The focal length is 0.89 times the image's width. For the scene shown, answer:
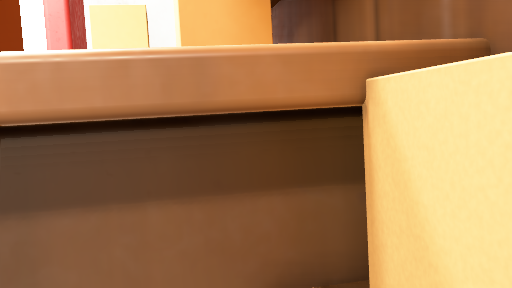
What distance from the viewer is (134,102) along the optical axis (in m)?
0.32

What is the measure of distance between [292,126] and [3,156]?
0.27 meters

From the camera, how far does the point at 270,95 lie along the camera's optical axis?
1.116 feet

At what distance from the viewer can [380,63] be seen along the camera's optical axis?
356 millimetres

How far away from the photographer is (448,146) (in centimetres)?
25.7

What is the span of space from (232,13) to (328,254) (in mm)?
350

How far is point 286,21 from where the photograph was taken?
95.2 centimetres

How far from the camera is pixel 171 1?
11.386ft

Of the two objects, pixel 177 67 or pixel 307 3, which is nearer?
pixel 177 67

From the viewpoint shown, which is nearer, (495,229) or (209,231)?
(495,229)

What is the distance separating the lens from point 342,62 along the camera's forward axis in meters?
0.35

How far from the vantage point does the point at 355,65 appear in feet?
1.16

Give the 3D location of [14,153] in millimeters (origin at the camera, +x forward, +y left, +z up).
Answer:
(418, 220, -9)

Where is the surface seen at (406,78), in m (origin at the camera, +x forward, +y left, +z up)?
(0.296, -0.097, 0.042)

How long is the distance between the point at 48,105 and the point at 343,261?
33.0 cm

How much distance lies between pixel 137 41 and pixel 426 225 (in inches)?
37.07

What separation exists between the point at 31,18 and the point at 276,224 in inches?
133.54

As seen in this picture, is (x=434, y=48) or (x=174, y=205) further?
(x=174, y=205)

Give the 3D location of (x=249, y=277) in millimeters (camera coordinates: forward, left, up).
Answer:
(469, 7, -136)

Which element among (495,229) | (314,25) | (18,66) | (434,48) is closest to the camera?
(495,229)

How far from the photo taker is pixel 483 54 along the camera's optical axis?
374mm

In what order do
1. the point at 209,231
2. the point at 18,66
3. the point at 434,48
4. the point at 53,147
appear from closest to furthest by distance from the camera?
the point at 18,66 < the point at 434,48 < the point at 53,147 < the point at 209,231

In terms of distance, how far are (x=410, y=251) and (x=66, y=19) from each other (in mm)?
2648
